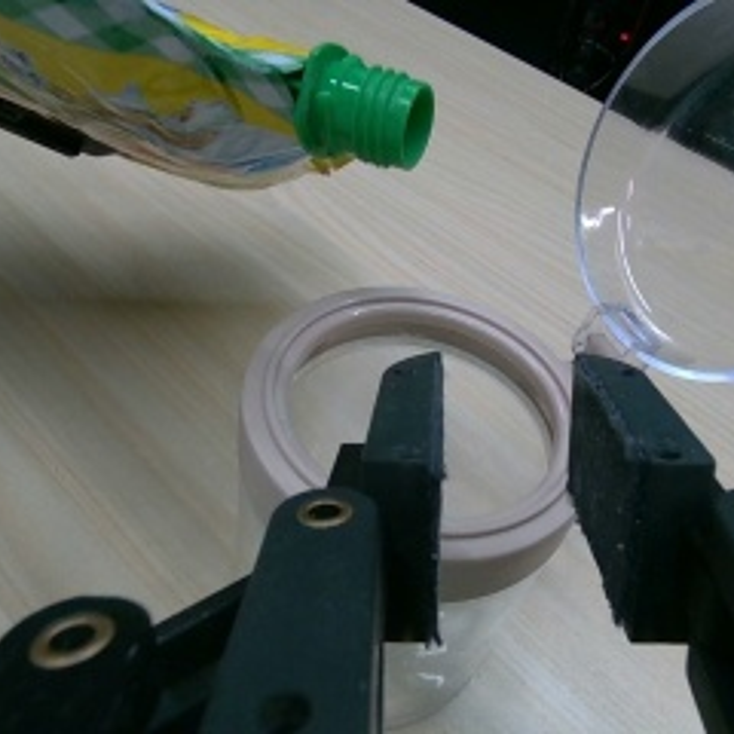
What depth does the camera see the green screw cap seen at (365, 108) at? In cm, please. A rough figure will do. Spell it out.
twelve centimetres
